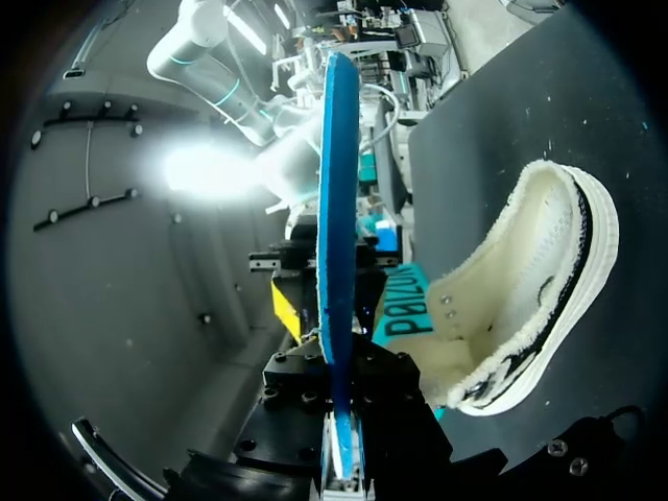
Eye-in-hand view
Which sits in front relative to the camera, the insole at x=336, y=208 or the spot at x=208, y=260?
insole at x=336, y=208
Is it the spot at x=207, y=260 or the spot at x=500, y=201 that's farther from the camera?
spot at x=207, y=260
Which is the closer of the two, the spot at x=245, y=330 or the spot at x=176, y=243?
spot at x=176, y=243
